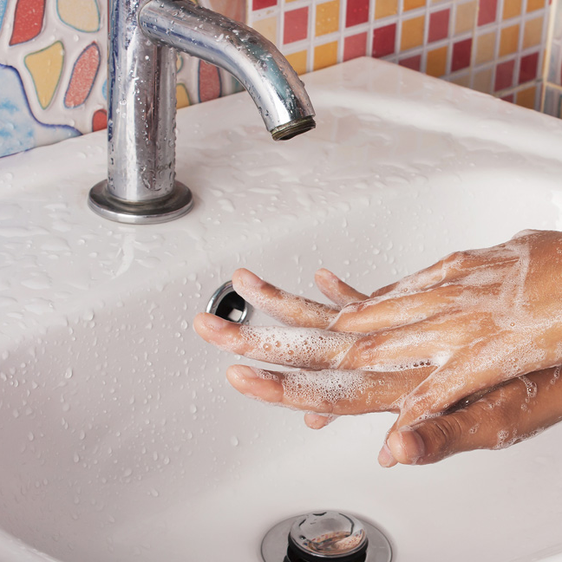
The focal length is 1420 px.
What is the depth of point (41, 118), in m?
0.745
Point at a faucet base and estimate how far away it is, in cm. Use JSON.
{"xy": [140, 209], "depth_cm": 70.4}
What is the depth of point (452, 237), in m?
0.813
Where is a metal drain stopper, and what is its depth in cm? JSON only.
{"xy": [326, 539], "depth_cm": 68.7}
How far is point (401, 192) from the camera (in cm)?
77.7
